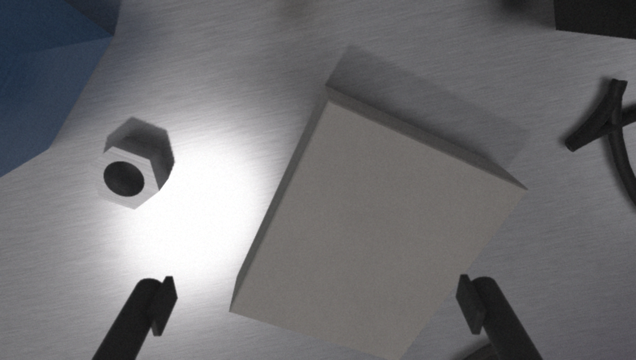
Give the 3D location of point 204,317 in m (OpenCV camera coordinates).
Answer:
(-0.079, 0.095, 0.265)

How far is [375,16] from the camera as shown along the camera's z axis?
7.39 inches

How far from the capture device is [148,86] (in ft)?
0.647

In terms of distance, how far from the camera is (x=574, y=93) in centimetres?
20.9

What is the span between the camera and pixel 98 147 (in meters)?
0.210

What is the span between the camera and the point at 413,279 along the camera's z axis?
0.217m

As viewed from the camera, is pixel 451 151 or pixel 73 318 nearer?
pixel 451 151

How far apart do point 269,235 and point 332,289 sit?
5.0 centimetres

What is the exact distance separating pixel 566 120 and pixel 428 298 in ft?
0.418

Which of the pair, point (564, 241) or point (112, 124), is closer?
point (112, 124)

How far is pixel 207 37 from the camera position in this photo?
0.618 ft

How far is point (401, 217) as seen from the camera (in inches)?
7.83

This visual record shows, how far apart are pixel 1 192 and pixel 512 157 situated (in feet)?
0.968

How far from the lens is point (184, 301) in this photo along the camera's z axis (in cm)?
25.8

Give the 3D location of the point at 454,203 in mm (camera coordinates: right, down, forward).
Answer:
(70, 12, 197)

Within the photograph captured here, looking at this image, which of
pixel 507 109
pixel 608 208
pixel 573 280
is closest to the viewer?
pixel 507 109

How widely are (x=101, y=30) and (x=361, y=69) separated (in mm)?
127
